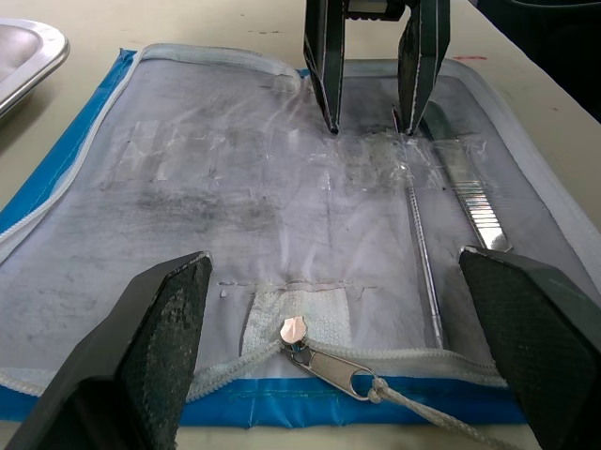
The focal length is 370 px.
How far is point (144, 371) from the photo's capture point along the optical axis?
6.1 cm

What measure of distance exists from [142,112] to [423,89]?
116 mm

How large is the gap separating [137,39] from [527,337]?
0.252 meters

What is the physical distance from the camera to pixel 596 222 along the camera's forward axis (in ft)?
0.405

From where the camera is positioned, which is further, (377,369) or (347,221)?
(347,221)

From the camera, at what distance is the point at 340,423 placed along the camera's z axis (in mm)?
78

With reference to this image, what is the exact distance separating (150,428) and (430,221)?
0.092 m

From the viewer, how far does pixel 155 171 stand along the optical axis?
0.128m

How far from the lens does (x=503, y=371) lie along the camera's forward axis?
0.078 m

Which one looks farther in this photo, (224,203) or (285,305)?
(224,203)

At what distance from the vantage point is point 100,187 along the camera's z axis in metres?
0.121

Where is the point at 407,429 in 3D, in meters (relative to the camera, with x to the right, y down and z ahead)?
(0.023, 0.043, 0.077)

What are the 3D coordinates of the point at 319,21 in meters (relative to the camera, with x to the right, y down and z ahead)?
(0.008, -0.079, 0.142)

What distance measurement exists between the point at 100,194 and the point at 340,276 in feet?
0.266

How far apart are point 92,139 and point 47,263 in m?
0.060

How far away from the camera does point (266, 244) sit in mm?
108

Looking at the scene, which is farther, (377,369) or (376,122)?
(376,122)

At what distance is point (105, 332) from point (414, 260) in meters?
0.078

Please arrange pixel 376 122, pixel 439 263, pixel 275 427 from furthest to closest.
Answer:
pixel 376 122, pixel 439 263, pixel 275 427

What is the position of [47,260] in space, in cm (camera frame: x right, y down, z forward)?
(-6.8, 1.0, 9.9)

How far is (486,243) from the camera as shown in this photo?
0.109 meters

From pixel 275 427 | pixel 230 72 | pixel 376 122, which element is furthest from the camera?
pixel 230 72

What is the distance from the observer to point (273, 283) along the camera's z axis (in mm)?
100
